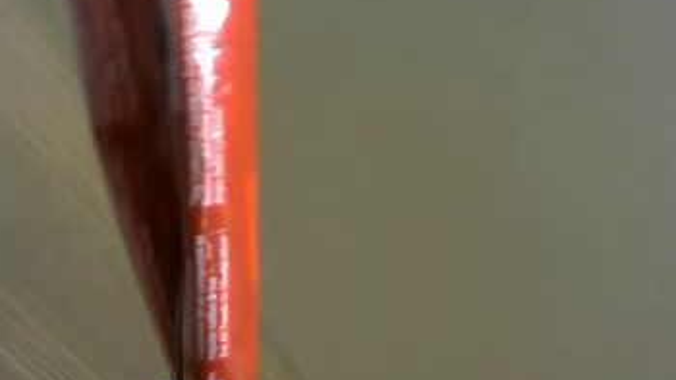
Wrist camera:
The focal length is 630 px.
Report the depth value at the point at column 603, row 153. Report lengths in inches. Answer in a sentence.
I'd say 13.0 in.
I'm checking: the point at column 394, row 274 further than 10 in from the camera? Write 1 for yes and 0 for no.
1
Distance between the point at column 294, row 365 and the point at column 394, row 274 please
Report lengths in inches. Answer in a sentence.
I get 7.6 in.
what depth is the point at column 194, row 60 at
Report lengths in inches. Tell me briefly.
2.9 in, roughly.
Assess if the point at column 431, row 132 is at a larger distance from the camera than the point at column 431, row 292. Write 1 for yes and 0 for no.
0
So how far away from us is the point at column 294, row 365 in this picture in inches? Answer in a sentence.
The depth is 23.4 in.
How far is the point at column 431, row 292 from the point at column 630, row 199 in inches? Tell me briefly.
6.1 in or so.
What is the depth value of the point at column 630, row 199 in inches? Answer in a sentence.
The camera is 14.0 in from the point at column 630, row 199.
